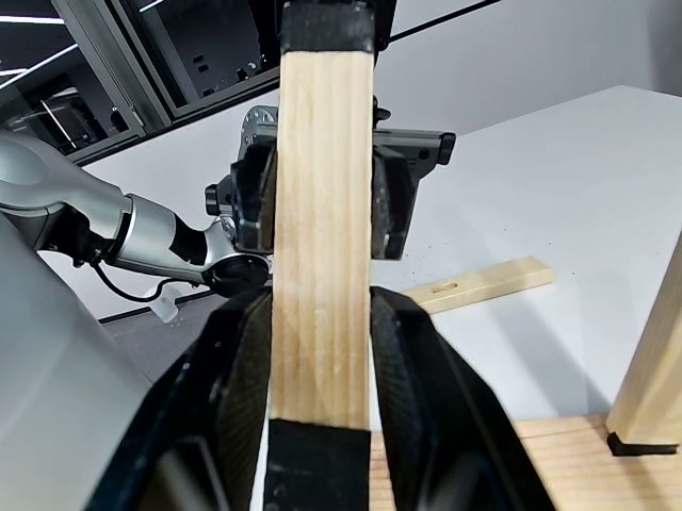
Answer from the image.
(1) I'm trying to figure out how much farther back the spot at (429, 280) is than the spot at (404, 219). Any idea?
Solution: ~31.4cm
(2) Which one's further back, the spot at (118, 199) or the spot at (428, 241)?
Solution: the spot at (428, 241)
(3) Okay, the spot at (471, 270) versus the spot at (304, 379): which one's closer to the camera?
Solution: the spot at (304, 379)
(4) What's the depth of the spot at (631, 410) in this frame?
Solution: ~18.6cm
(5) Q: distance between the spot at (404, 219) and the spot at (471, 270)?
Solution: ~32.5cm
